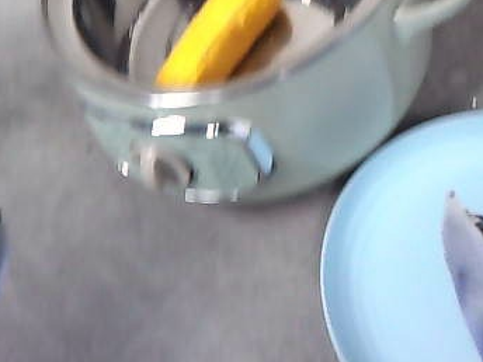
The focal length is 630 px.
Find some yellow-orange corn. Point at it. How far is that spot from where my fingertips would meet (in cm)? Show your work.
Where the fingertips would meet: at (229, 225), depth ≈ 13.4 cm
Yellow-orange corn: at (223, 27), depth ≈ 41.4 cm
Forward = object depth − fingertip depth = 41.4 − 13.4 = 28.0 cm
Right of the fingertips ≈ -0.4 cm
Down from the fingertips ≈ -7.6 cm
Distance = √(forward² + right² + down²) = √(28.0² + (-0.4)² + (-7.6)²) = 29.0 cm
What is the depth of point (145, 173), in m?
0.382
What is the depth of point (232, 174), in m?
0.366
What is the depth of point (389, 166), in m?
0.402
